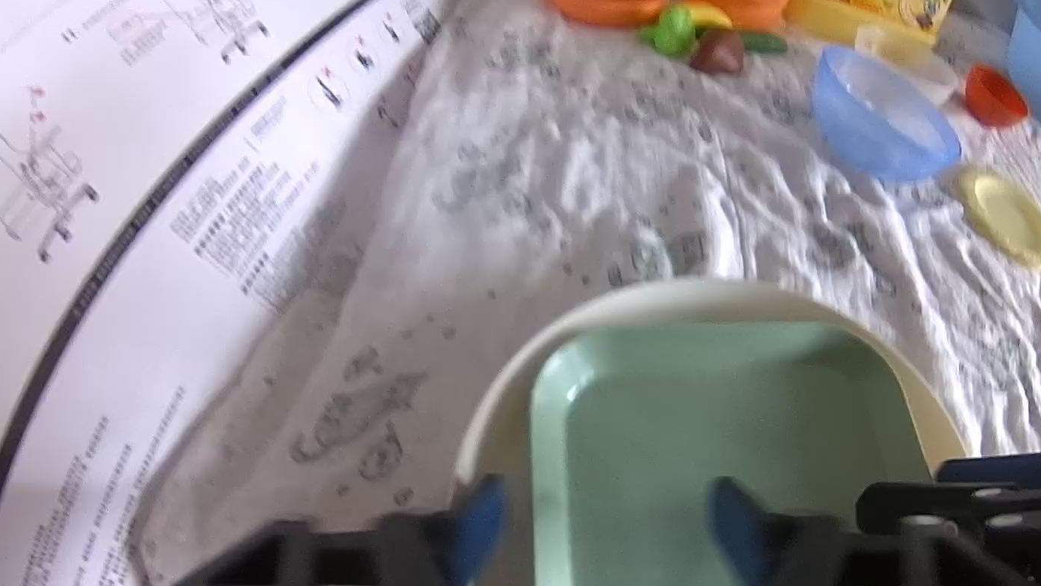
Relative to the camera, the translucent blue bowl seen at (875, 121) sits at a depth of 26 cm.
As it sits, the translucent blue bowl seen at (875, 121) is 5 cm tall.
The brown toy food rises 2 cm from the table.
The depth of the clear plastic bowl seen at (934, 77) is 37 cm.
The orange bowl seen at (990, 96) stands 3 cm high.
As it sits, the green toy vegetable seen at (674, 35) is 3 cm tall.
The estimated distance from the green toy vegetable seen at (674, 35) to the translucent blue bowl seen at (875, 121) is 16 cm.
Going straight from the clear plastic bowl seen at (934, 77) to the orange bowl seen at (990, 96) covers 5 cm.
